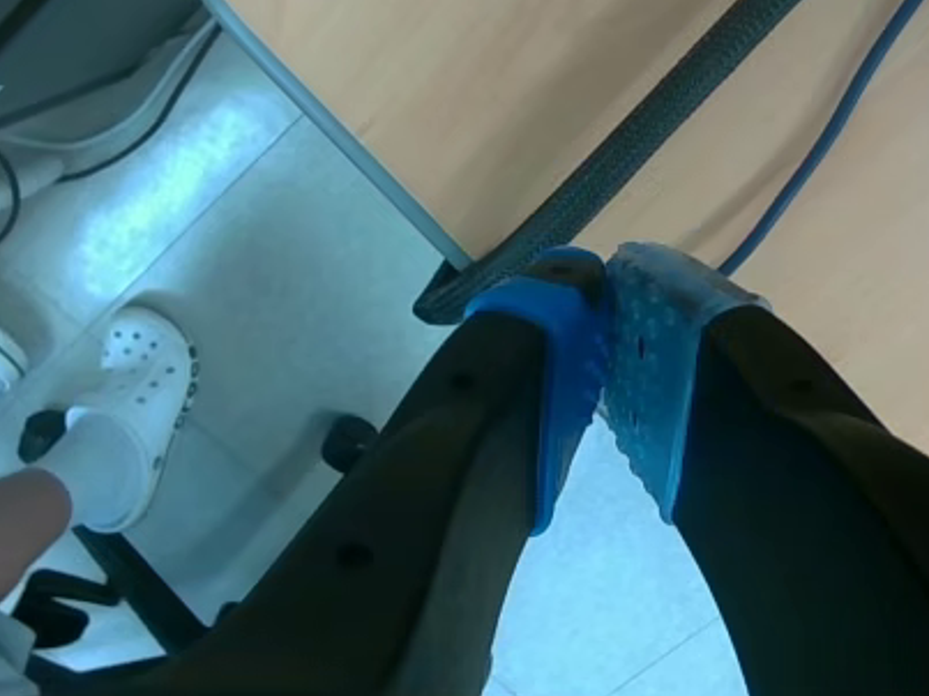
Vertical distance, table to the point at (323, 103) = 0.000 metres
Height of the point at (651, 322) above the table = 0.214 metres
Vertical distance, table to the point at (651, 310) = 0.214 metres
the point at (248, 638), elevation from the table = 0.272 metres
